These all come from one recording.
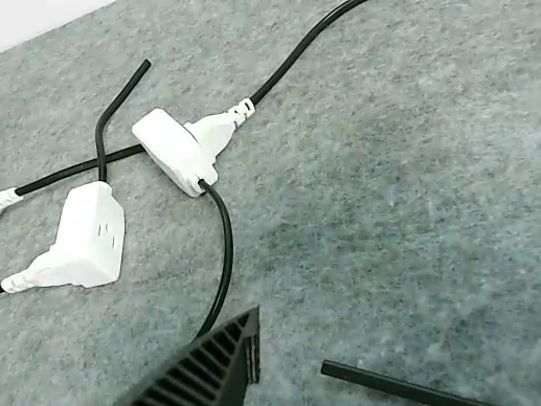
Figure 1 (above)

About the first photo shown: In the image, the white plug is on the left.
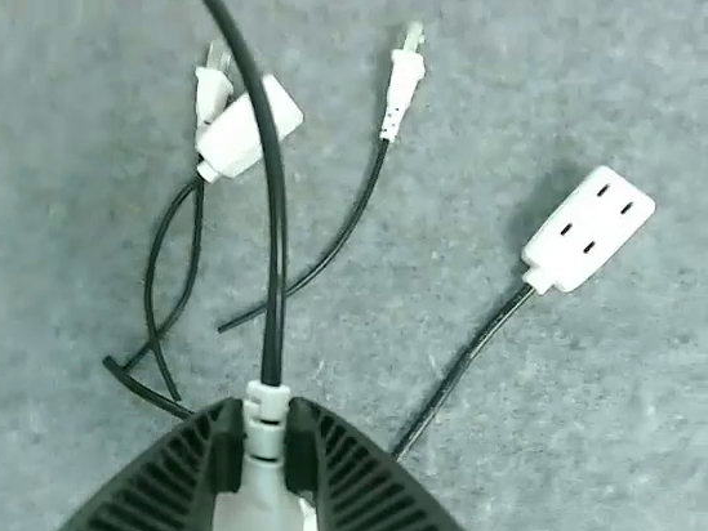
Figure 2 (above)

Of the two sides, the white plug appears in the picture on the right.
